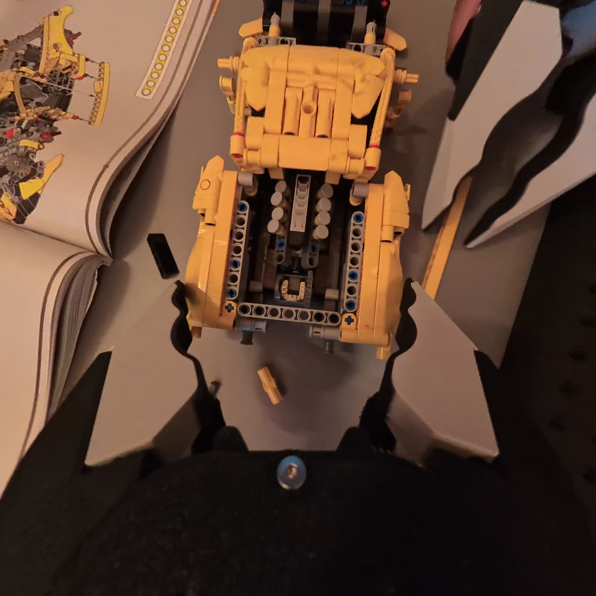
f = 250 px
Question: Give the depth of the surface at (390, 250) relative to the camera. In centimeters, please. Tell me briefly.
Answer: Around 13 centimeters.

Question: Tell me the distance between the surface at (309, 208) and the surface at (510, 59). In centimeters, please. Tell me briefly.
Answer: Roughly 10 centimeters.

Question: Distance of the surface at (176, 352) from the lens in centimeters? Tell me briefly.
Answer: That's 8 centimeters.

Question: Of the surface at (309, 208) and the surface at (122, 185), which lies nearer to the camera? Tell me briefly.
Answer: The surface at (309, 208) sits closer.

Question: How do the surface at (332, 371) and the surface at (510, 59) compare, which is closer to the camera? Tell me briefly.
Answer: The surface at (510, 59) sits closer.

